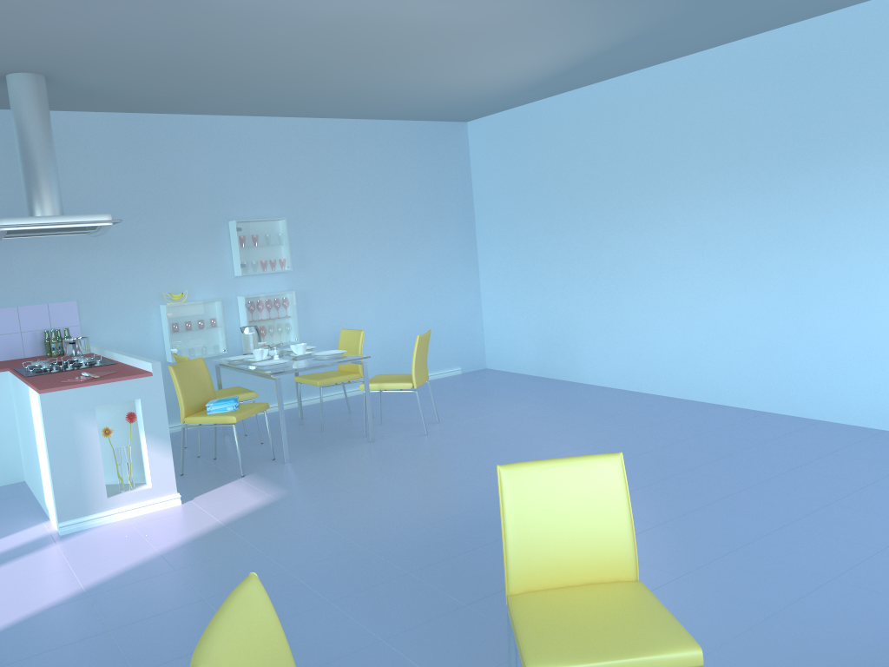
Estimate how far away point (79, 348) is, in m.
4.91
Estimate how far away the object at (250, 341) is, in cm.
587.8
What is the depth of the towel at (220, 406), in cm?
491.0
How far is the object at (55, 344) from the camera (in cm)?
542.2
